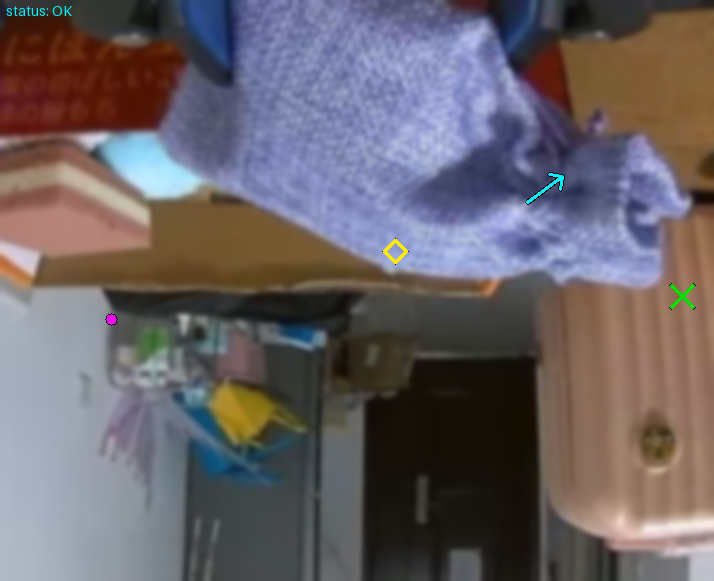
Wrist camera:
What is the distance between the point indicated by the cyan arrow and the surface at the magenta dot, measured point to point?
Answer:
2063 millimetres
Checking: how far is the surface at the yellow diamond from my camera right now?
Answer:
150 millimetres
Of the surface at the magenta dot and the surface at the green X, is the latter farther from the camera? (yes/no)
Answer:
no
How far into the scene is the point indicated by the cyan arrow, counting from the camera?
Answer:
137 millimetres
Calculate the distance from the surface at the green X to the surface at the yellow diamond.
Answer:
365 millimetres
